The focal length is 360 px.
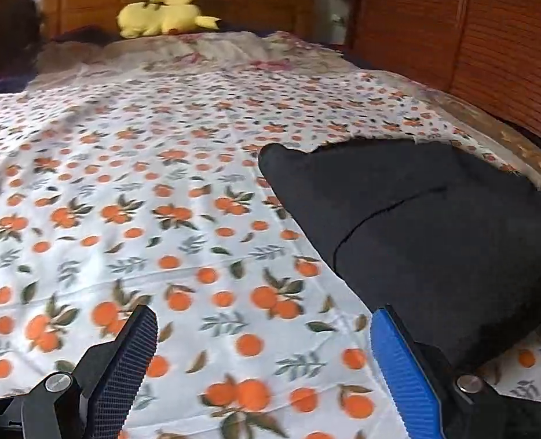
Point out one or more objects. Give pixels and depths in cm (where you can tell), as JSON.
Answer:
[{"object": "black garment", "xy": [446, 229]}, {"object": "orange-print bedsheet", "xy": [127, 200], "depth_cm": 42.0}, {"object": "yellow plush toy", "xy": [165, 15], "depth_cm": 142.7}, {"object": "louvred wooden wardrobe", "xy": [527, 3], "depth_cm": 70.6}]

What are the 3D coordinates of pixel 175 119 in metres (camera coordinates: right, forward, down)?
(-0.192, 0.688, -0.204)

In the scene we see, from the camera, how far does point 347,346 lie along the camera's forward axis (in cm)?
26.5

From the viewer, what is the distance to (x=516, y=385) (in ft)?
0.715

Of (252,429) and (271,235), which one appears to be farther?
(271,235)

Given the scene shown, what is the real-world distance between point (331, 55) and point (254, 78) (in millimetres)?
666

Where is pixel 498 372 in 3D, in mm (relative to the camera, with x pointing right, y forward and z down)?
(190, 232, 127)

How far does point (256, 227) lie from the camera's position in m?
0.398

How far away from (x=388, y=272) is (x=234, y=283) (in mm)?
137

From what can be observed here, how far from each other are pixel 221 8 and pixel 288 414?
6.292 feet

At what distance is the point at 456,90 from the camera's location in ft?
3.570

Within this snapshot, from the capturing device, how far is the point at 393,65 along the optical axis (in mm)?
1403

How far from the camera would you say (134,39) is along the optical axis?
1372 mm

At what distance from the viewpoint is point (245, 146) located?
59.4 centimetres

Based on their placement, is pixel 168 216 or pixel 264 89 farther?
pixel 264 89

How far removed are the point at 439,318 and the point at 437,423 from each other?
0.621 feet

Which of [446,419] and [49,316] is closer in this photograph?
[446,419]

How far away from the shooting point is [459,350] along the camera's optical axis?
0.211 m
